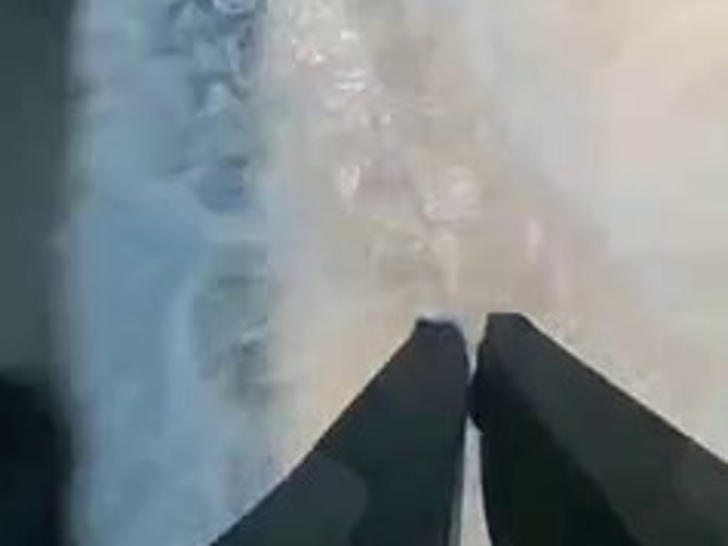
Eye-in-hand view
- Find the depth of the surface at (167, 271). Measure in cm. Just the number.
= 19.7
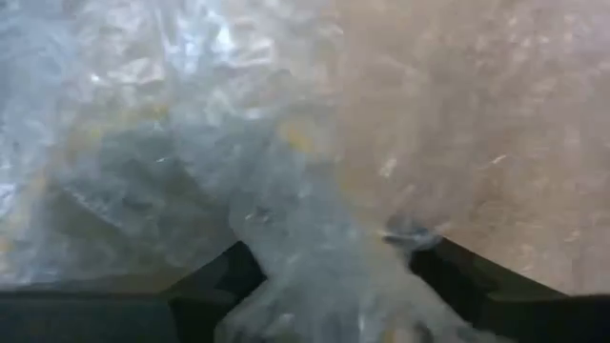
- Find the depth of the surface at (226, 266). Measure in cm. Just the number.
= 6.6
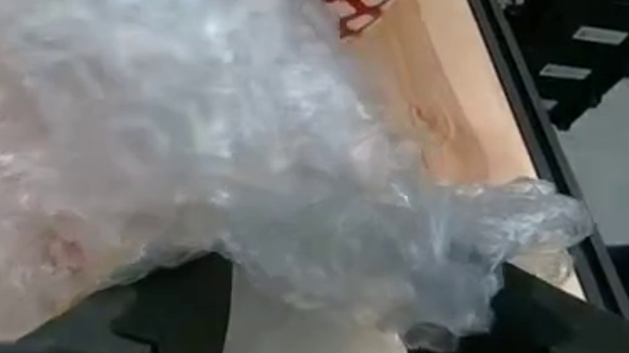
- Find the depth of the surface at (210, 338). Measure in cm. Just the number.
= 8.3
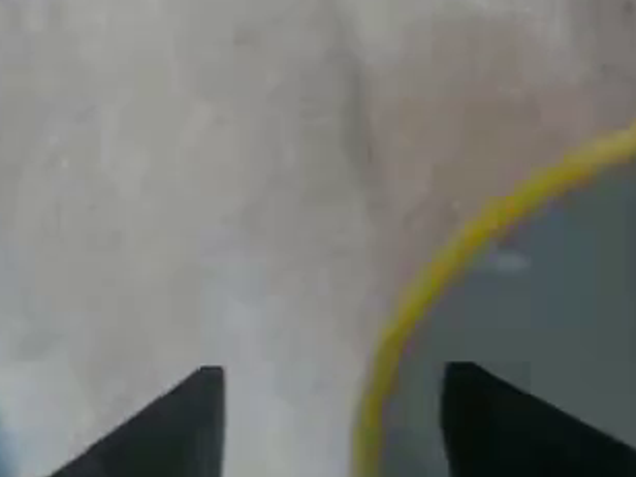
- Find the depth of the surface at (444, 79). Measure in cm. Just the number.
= 17.6
